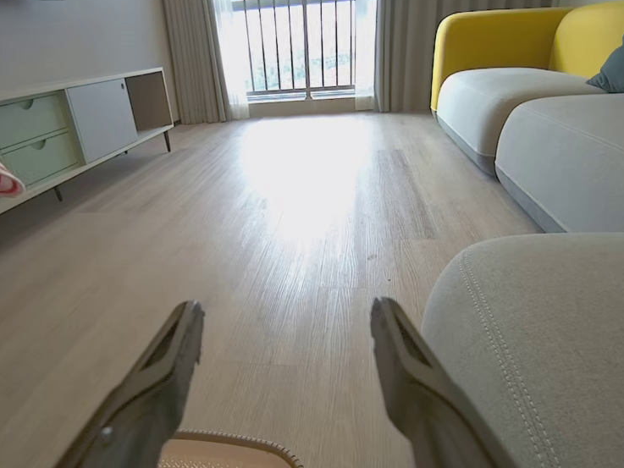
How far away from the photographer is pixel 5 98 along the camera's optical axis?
1264mm

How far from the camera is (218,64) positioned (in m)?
3.200

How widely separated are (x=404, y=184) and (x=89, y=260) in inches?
47.30

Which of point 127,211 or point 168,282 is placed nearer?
point 168,282

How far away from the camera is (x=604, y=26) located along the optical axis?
182.1cm

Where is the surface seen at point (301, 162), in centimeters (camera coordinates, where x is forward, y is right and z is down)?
(213.4, -5.4, -35.7)

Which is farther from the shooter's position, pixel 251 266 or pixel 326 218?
pixel 326 218

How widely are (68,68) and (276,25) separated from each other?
1811mm

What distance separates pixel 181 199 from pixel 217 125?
1.700 metres

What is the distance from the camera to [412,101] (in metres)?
3.351

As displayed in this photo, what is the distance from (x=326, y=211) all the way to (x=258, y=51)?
242.5cm

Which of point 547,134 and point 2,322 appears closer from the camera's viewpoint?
point 2,322

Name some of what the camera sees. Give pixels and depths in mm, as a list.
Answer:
- low TV cabinet [80, 118]: 1620 mm
- basket [241, 457]: 484 mm

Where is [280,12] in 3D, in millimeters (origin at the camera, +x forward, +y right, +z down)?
(3321, -250, -1748)

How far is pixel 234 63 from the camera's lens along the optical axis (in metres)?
3.312

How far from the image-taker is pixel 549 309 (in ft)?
1.265

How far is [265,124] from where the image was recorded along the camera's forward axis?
122.68 inches

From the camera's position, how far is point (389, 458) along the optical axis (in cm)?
63.6
